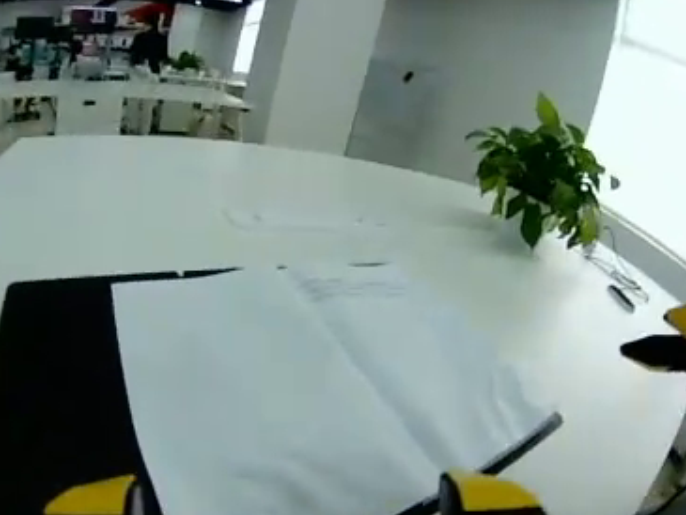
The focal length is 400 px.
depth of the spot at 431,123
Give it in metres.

3.264

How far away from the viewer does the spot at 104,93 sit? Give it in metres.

1.885

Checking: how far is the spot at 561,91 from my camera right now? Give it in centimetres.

231.4

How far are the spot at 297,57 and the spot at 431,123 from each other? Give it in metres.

1.275

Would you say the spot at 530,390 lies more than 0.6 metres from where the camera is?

no

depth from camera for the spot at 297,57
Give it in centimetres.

265.4

